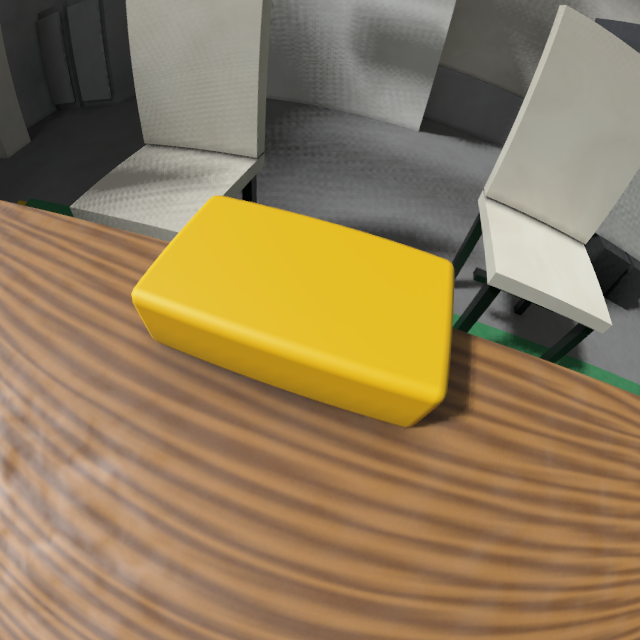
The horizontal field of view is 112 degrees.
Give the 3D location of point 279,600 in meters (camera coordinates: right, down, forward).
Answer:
(-0.028, 0.193, 0.167)

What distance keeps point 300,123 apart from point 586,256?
2.218 metres

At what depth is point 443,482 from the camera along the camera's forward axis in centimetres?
22.8

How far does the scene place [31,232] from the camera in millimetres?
333

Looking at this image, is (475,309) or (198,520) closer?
(198,520)

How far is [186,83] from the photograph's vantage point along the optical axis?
772 millimetres

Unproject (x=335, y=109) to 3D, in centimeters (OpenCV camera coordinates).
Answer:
(14.2, -192.5, 258.0)

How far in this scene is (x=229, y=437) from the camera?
0.763 feet

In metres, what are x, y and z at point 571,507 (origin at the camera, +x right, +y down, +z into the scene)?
(0.241, 0.180, 0.213)

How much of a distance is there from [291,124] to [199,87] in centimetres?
170.3

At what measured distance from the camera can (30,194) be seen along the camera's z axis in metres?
1.561

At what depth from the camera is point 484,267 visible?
1.538 meters

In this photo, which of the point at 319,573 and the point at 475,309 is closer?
the point at 319,573

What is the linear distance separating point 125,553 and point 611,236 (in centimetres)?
236.8

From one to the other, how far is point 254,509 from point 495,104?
3.651 meters

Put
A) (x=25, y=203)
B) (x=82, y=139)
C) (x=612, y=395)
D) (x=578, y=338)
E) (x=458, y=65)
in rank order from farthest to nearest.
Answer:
(x=458, y=65) > (x=82, y=139) > (x=25, y=203) > (x=578, y=338) > (x=612, y=395)

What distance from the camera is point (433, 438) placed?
249mm

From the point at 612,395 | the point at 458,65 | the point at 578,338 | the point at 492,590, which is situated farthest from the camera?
the point at 458,65

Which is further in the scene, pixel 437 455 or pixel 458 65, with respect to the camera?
pixel 458 65

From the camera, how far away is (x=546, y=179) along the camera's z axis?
0.863m

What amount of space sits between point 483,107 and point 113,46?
3800 millimetres

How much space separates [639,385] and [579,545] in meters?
1.901

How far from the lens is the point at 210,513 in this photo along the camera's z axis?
197 mm
